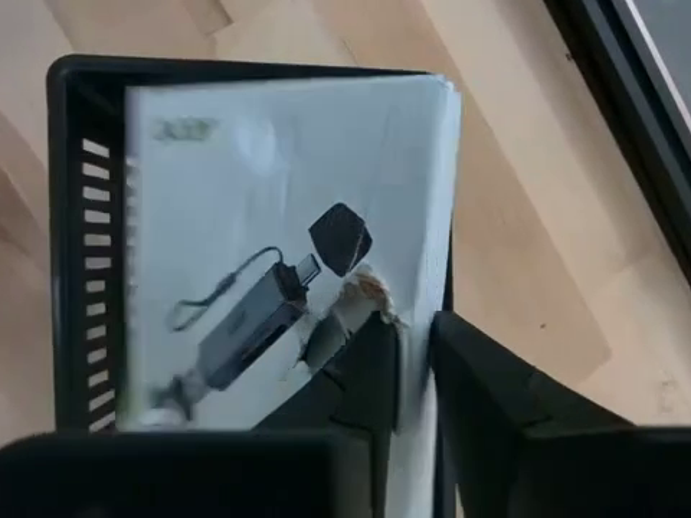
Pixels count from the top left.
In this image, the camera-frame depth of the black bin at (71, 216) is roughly 0.13 m.
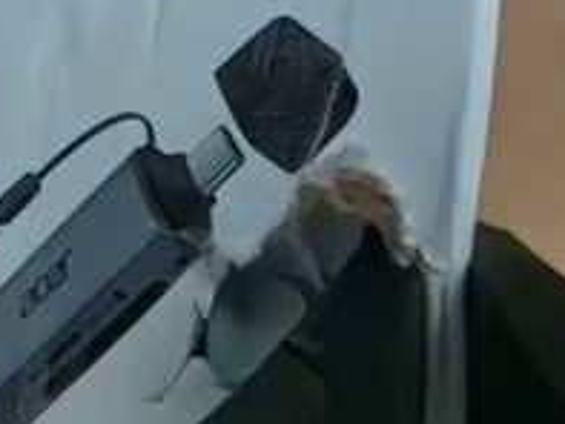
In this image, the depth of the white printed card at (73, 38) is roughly 0.11 m.
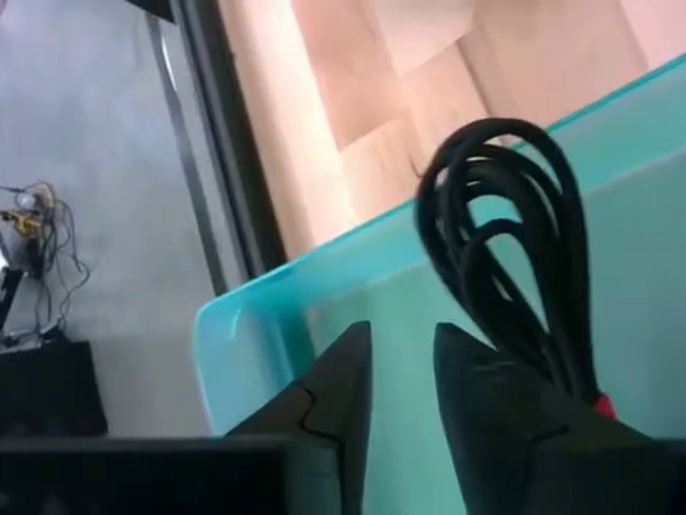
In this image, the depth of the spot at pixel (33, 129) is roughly 2.43 m.
